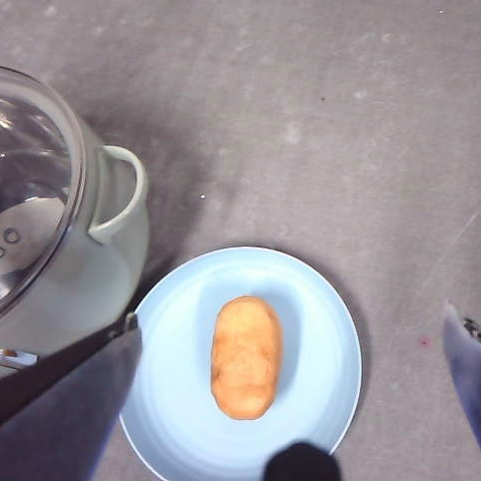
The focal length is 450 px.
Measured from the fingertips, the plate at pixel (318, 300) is 26.6 centimeters away.
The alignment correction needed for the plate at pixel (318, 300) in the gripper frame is 2.1 centimeters right and 12.1 centimeters down.
